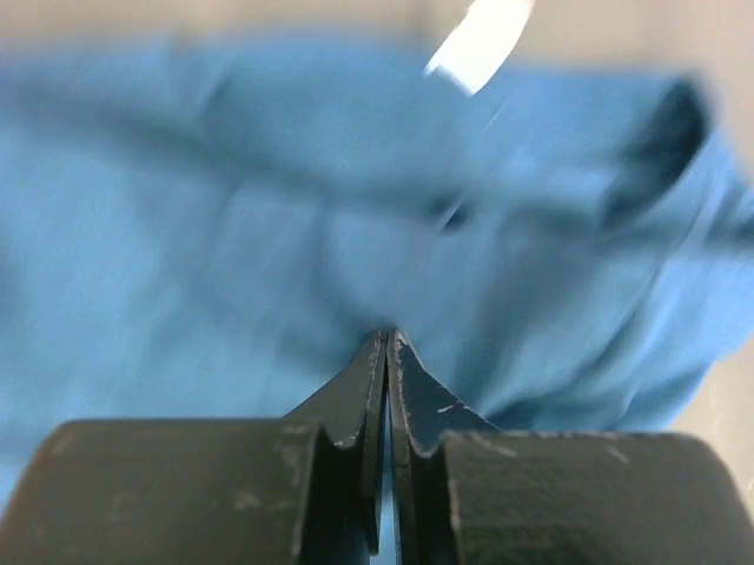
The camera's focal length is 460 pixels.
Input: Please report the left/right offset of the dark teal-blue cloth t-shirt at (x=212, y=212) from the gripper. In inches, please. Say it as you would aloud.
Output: Left: two inches.
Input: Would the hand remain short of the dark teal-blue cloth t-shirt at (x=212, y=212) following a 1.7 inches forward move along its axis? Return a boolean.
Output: False
